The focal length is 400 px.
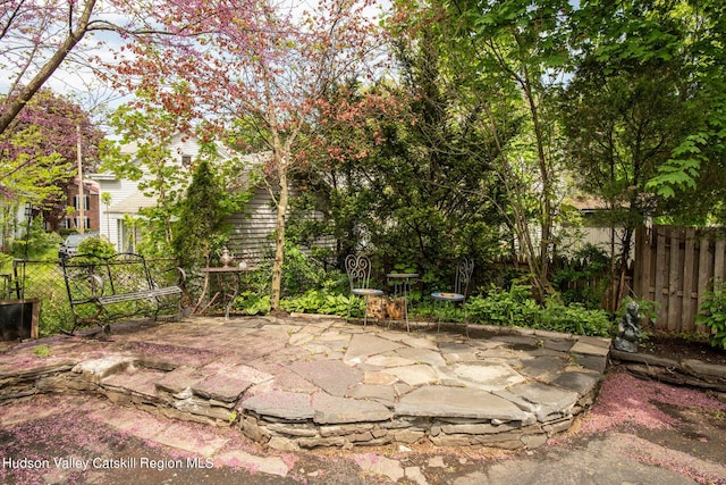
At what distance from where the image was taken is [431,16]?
217 inches

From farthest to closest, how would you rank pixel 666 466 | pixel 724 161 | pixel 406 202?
pixel 406 202, pixel 724 161, pixel 666 466

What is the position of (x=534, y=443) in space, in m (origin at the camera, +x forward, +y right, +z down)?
(2.81, 1.19, 1.40)

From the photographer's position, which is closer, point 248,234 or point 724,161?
point 724,161

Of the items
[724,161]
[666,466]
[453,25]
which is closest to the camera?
[666,466]

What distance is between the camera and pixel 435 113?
6.27 meters

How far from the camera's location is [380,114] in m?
6.30

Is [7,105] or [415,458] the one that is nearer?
[415,458]

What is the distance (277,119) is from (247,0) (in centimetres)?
158

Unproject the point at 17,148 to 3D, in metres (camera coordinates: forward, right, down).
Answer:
(6.52, -5.58, -1.52)

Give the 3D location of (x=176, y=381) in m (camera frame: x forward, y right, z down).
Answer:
(3.26, -1.51, 1.12)

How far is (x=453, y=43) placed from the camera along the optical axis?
17.5 ft

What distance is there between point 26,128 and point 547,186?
25.1ft

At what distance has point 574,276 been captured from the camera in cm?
591

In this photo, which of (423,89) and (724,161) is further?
(423,89)

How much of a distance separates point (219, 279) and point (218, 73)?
311 cm

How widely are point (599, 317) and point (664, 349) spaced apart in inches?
26.6

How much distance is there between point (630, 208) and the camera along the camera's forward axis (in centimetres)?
487

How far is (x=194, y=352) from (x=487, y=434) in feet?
9.19

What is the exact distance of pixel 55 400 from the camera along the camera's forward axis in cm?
343

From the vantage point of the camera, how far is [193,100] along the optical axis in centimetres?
557

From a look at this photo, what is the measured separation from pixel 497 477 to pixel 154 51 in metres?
5.34

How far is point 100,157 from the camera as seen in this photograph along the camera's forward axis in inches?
270
